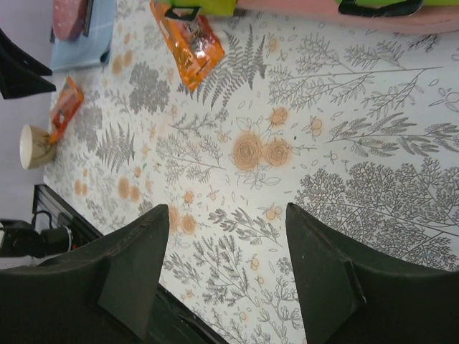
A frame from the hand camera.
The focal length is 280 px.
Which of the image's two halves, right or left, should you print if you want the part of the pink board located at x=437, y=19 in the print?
right
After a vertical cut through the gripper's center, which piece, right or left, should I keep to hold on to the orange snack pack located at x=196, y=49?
left
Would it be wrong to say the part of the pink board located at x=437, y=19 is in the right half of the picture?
no
